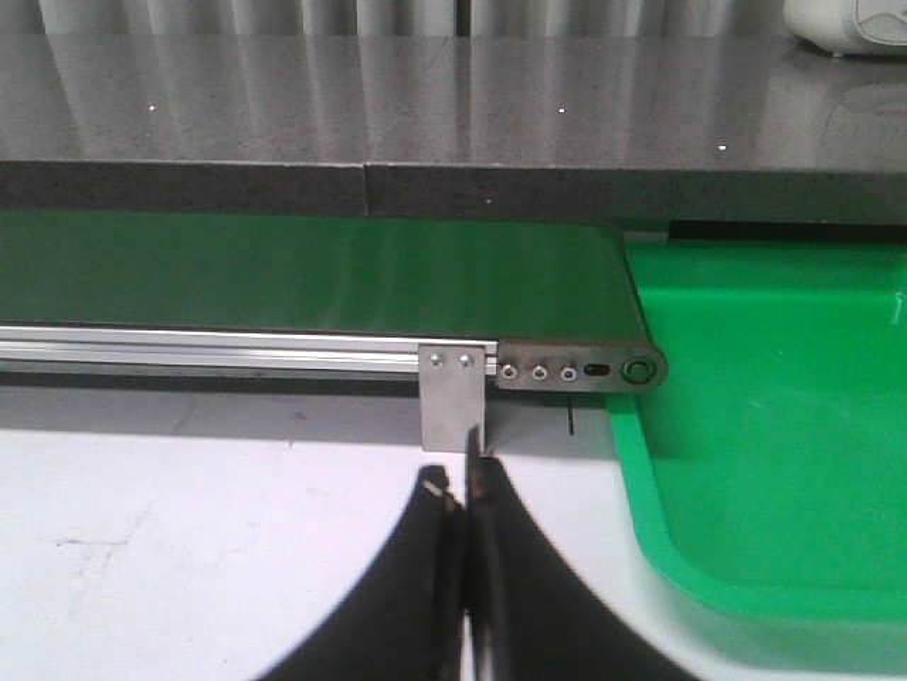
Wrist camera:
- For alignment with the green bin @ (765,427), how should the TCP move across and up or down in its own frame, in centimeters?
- right 16.9 centimeters, down 11.8 centimeters
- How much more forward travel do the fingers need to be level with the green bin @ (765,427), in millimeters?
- 245 millimeters
